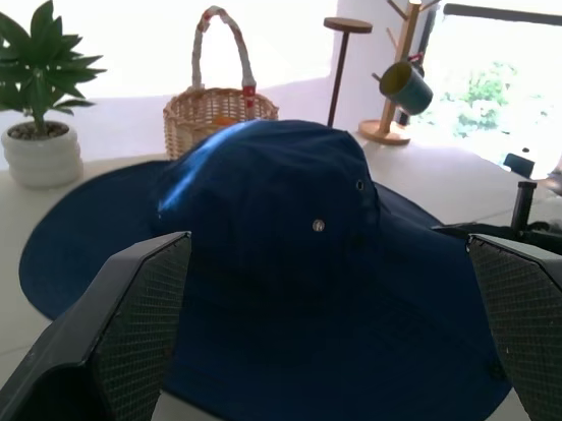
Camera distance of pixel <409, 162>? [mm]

801 millimeters.

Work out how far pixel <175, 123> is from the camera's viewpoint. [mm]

625 millimeters.

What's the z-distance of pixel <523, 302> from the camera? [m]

0.078 meters.

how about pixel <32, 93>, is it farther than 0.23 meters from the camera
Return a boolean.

True

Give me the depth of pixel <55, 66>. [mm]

507 millimeters.

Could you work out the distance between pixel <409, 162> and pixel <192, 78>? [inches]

17.6 inches.

